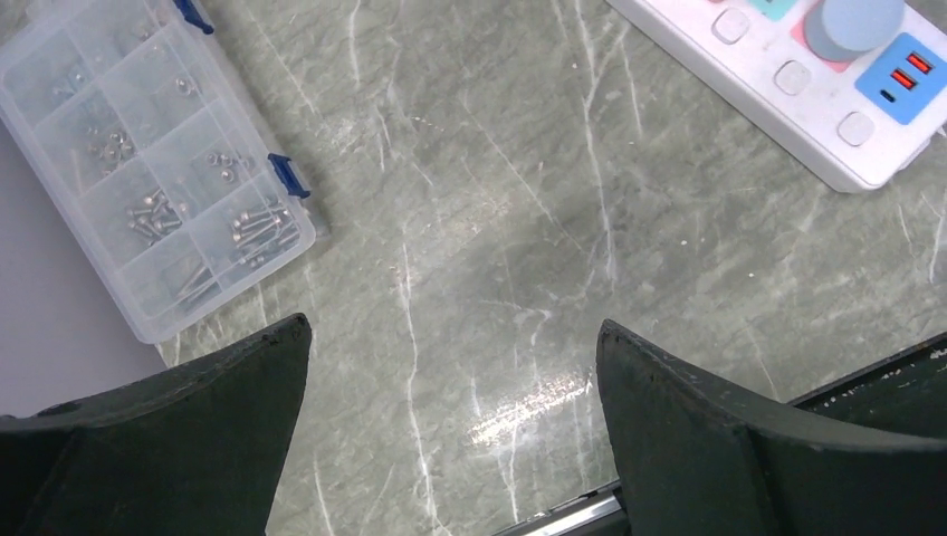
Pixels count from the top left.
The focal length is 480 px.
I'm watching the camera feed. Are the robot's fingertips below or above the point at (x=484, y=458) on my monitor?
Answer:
above
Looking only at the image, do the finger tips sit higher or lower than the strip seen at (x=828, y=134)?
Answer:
lower
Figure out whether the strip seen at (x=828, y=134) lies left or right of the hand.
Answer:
right
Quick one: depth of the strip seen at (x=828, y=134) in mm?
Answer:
249
